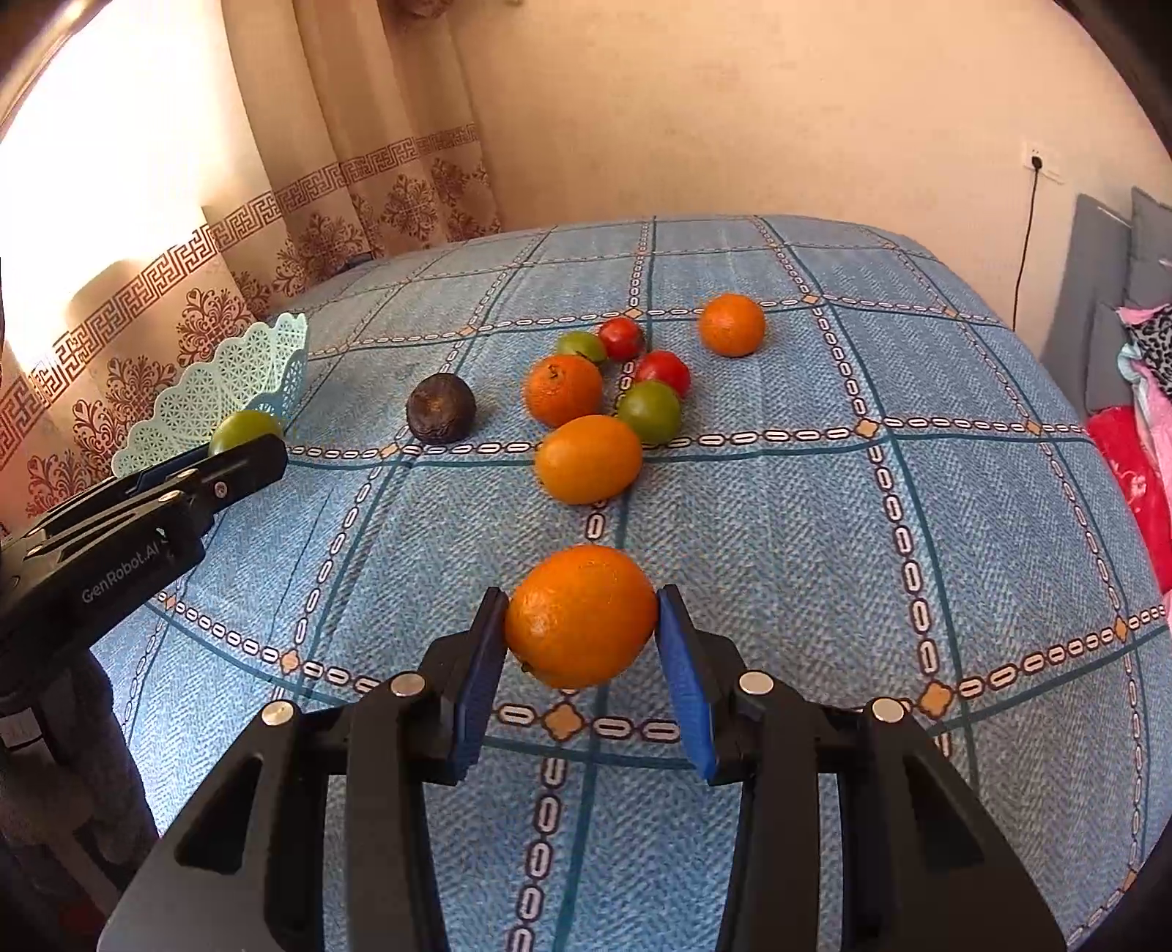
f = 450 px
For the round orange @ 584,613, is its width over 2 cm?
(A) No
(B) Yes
B
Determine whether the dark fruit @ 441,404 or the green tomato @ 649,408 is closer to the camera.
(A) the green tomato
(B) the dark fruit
A
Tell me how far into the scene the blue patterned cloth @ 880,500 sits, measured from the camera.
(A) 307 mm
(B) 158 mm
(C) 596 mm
B
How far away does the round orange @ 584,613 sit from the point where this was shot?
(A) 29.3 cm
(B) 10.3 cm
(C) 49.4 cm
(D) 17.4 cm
B
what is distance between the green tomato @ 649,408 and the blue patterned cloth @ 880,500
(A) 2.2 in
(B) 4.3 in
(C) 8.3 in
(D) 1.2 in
B
